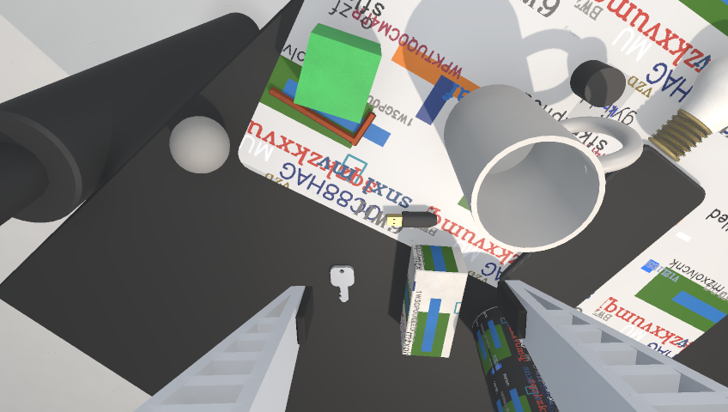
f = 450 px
| camera depth of the surface at (45, 135) | 0.312 m. |
| camera depth of the mug @ (532, 176) | 0.311 m. |
| camera depth of the plug @ (412, 219) | 0.350 m. |
| camera depth of the hex key @ (324, 120) | 0.320 m. |
| camera depth of the surface at (516, 97) | 0.282 m. |
